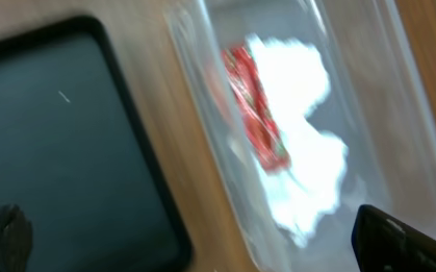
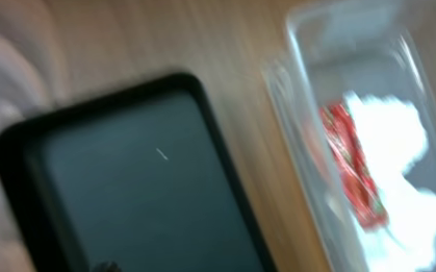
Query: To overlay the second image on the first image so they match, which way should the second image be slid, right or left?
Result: Left
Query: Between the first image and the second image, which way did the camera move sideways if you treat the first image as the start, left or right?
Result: Left
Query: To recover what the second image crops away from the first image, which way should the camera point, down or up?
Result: Down
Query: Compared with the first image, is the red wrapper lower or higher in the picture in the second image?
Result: Lower
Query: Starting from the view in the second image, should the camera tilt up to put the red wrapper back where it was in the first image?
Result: No
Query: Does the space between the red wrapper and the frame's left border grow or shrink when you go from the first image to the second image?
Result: Grow
